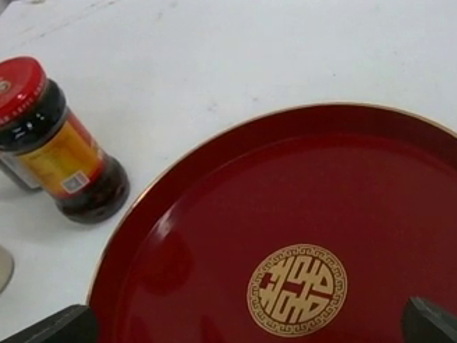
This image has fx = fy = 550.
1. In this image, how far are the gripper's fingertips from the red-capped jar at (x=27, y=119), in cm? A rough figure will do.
30 cm, roughly.
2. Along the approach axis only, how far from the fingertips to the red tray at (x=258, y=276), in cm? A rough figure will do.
15 cm ahead.
